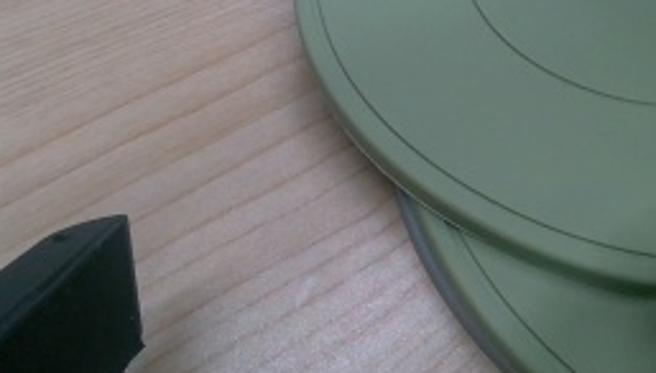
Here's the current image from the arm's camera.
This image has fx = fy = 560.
Seen from the camera, point (85, 343) lies at a depth of 7 cm.
The estimated depth of point (402, 343) from the camera is 11 cm.
Taking depth into account, point (123, 52) and point (29, 261) are 9 cm apart.
The camera is separated from point (499, 210) by 10 cm.
The range from the camera to point (322, 371) is 10 cm.
The distance from the camera to point (123, 52) is 15 cm.
Point (29, 261) sits 7 cm from the camera.
Point (42, 366) has a depth from the camera of 6 cm.
